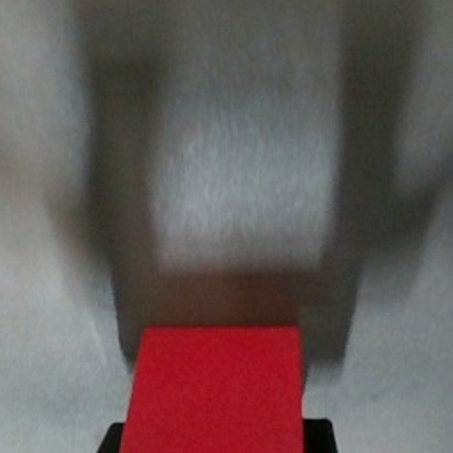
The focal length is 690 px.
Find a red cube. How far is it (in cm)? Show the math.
Pixel: (212, 452)
Endpoints: (123, 440), (302, 440)
Size in pixels = 302 - 123 = 179 px
Real size ≈ 3.5 cm
Distance from the camera = focal length * real size / size in pixels = 690 * 3.5 / 179 = 13.5 cm
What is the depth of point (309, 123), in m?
0.128
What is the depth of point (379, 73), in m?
0.121
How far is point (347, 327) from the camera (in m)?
0.161
